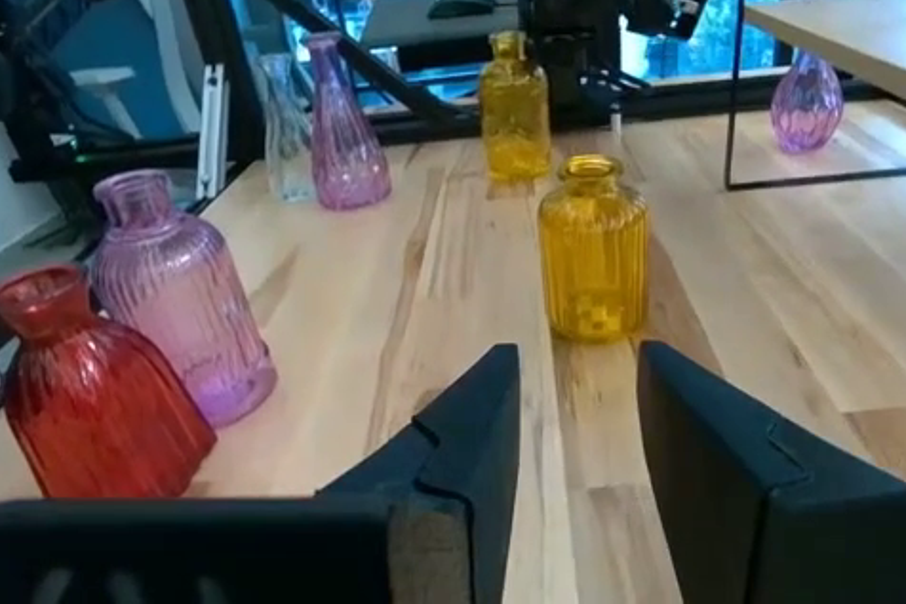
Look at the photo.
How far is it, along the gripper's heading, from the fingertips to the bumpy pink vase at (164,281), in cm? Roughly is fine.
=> 17
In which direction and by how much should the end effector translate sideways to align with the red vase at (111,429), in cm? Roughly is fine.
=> left by 18
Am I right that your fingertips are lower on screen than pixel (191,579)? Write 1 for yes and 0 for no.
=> 0
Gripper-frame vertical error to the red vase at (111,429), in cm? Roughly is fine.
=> down by 10
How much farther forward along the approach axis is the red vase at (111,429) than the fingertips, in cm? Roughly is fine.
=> 12
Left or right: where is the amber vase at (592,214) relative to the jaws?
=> right
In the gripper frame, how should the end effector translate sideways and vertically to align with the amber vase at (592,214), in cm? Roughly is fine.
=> right by 3, down by 3
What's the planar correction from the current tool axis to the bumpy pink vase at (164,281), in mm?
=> left by 177, down by 52
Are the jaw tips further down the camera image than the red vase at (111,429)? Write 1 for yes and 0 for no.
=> 0
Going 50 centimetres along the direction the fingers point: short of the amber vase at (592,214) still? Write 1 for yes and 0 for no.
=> 0
